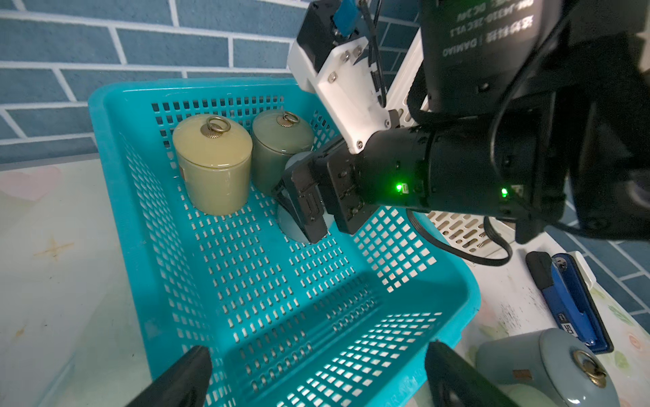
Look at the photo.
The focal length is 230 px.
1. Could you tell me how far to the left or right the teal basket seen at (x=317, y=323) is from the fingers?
left 0.001 m
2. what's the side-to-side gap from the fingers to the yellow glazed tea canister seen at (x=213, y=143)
left 0.109 m
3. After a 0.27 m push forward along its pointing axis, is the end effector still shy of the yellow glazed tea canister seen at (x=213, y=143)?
no
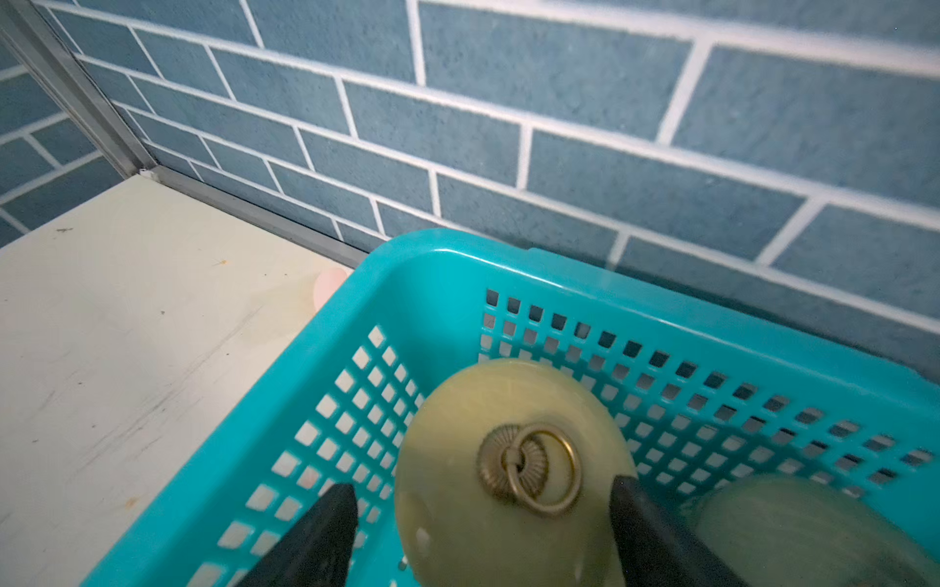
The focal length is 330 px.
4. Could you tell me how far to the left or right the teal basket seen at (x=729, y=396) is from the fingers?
right 0.103 m
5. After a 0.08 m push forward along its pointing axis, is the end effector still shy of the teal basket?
no
